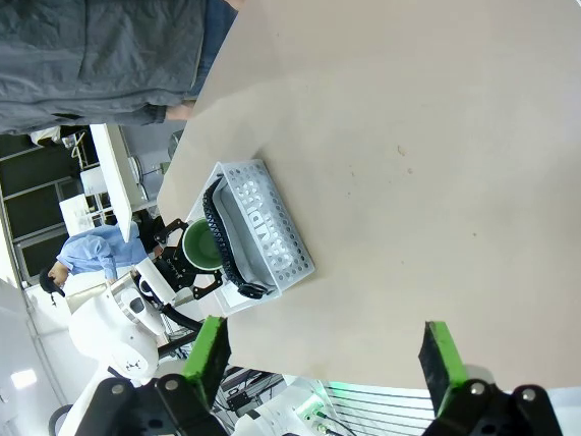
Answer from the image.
### what depth is the surface at [575, 202] at
In cm, please. Tell me briefly.
About 20.7 centimetres from the camera.

### Compare the depth of the surface at [315, 82] and the surface at [534, 331]. Which is farther? Tell me briefly.
The surface at [315, 82] is the farther one.

### distance from camera to the surface at [446, 79]? In cm, please. Tell me briefly.
Maybe 26.5 centimetres.

